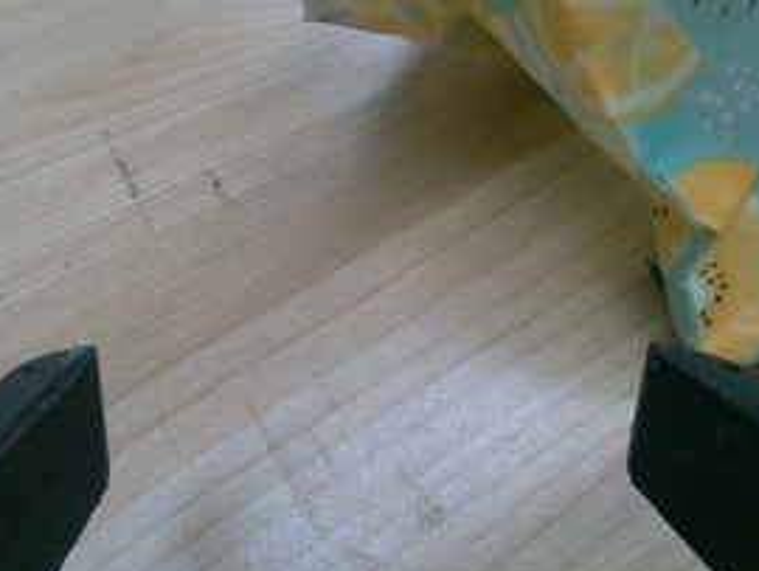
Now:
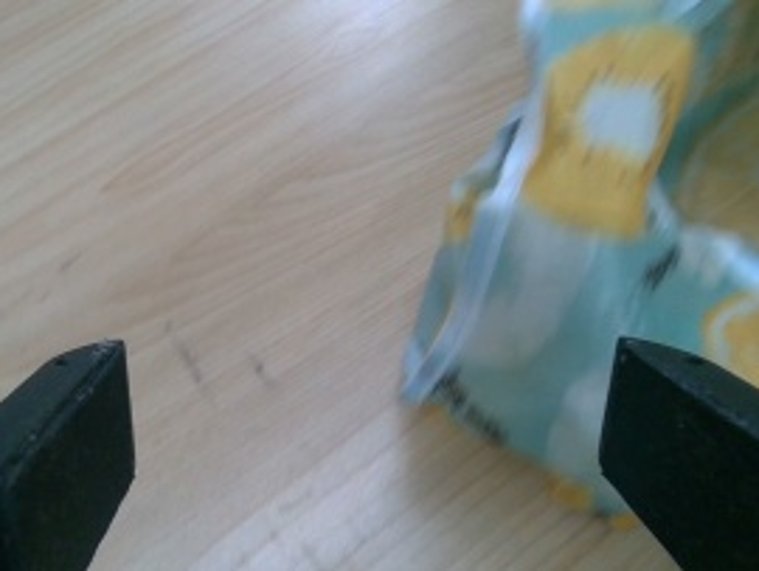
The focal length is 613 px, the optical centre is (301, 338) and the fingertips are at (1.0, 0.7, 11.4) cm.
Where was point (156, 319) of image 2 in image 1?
[91, 124]
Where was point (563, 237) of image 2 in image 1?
out of view
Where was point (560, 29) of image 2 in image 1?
out of view
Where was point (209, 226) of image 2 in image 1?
[176, 26]
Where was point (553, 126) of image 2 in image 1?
out of view
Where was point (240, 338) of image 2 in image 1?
[196, 150]
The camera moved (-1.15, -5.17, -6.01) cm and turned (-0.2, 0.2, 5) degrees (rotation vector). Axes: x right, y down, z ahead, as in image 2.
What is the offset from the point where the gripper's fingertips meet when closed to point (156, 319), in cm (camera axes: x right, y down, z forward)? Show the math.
In image 1: (91, 124)
Lens distortion: small
Without the rotation = (91, 124) rotated by (0.2, -0.2, -5) degrees = (70, 141)
Shift in y = 141 - 319 = -178 px
Pixels from centre = 141 - 338 = -197 px
Depth = (focal length × move down - pixels from centre × move ahead) / shift = (613 × (-5.17) - (-197) × (-6.01)) / (-178) = (-3169.21 - 1183.97) / (-178) = -4353.18 / (-178) = 24.5 cm
Right of the camera = (x - centre x) × depth / focal length = (156 - 301) × 24.5 / 613 = -5.8 cm
Down from the camera = (y - centre y) × depth / focal length = (319 - 338) × 24.5 / 613 = -0.8 cm
From the fingertips = (right, down, depth) - fingertips = (-5.8, -0.8, 24.5) - (1.0, 0.7, 11.4) = (-6.8, -1.5, 13.1) cm
Between the fingers? no
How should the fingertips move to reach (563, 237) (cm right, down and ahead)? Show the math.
In image 1: out of view, so can't triangulate
Depth by eye ≈ 14.7 cm
Right of the camera = (x - centre x) × depth / focal length = (563 - 301) × 14.7 / 613 = 6.3 cm
Down from the camera = (y - centre y) × depth / focal length = (237 - 338) × 14.7 / 613 = -2.4 cm
From the fingertips = (right, down, depth) - fingertips = (6.3, -2.4, 14.7) - (1.0, 0.7, 11.4) = (5.3, -3.1, 3.3) cm
Between the fingers? no
